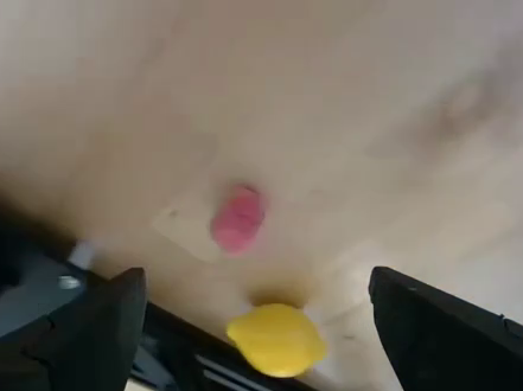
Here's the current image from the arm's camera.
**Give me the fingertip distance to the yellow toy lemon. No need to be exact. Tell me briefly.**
Approximately 13 cm.

